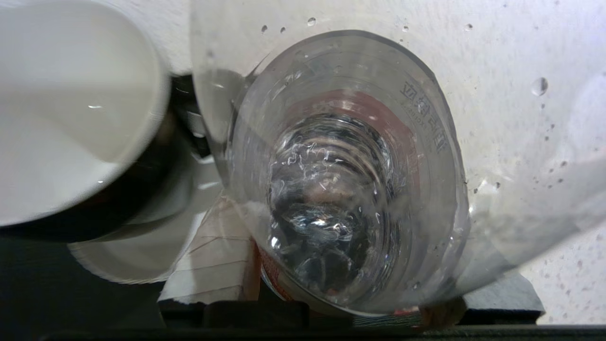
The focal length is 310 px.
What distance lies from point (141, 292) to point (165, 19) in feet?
0.689

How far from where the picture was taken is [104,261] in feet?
0.559

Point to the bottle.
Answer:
(341,180)

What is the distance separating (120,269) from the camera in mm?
170

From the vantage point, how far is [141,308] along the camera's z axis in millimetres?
167

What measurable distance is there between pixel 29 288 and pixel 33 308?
1.1 cm

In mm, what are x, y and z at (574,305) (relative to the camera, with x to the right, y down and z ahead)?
(159, 79, 178)

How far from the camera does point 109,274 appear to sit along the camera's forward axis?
0.546ft

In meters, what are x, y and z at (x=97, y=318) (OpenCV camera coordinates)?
(-0.114, 0.081, 0.166)

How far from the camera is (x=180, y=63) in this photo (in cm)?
22.6

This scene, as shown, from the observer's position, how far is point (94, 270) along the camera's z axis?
167mm

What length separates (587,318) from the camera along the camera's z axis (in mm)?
176

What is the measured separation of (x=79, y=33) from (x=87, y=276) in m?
0.132

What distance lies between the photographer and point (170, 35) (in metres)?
0.240
